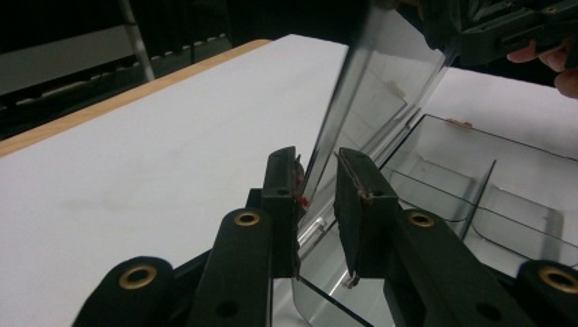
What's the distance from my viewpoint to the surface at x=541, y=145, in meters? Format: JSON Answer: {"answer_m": 0.283}
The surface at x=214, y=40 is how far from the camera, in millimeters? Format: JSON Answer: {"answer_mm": 2071}
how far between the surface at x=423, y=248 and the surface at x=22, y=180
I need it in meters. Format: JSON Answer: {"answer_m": 0.334}
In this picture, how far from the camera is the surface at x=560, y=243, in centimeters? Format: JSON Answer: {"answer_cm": 18.4}
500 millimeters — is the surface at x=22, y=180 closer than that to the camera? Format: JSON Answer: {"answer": true}
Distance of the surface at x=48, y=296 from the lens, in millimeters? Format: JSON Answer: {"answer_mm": 180}
